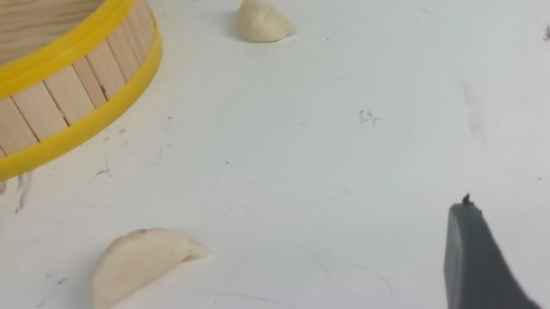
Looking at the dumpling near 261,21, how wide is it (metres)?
About 0.029 metres
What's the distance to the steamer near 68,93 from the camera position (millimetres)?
About 302 millimetres
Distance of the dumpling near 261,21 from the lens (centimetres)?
About 37.7 centimetres
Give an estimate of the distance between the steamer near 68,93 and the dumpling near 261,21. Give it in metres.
About 0.142 metres
